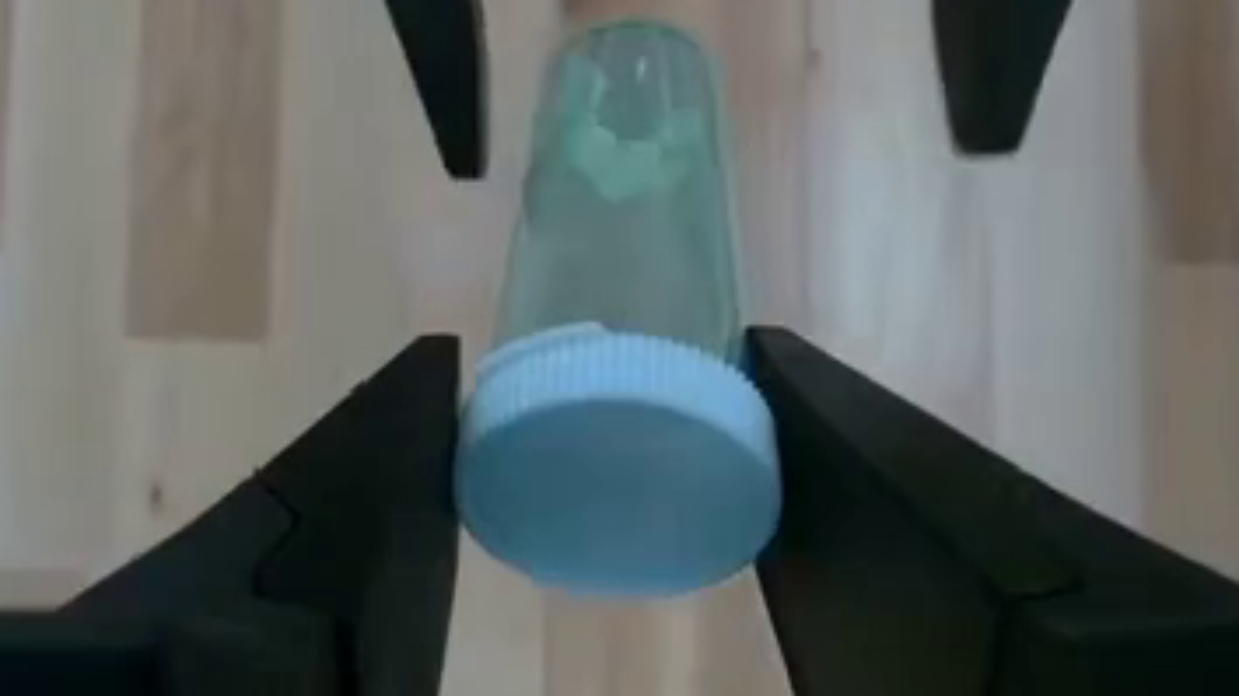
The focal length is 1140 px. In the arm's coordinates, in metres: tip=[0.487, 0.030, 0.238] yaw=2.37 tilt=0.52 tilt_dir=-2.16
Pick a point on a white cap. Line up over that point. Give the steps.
White cap: pixel (621, 449)
Where the gripper would land: (598, 379)
Error right in the image ≈ 0.002 m
Error up in the image ≈ -0.005 m
Image right, in the arm's axes = (cos(yaw), sin(yaw)) = (cos(2.37), sin(2.37)) = (-0.717, 0.697)
Image up, in the arm's axes = (-sin(yaw), cos(yaw)) = (-0.697, -0.717)
Move = error right * image right + error up * image up = 0.002 * (-0.717, 0.697) + (-0.005) * (-0.697, -0.717) = (0.002, 0.005) m
New position = tip + move = (0.487, 0.030) + (0.002, 0.005) = (0.489, 0.035) m
Distance to move = sqrt(0.002^2 + 0.005^2) = 0.005 m
Lined up before moving (within 0.02 m)? 0.005 < 0.02, so yes
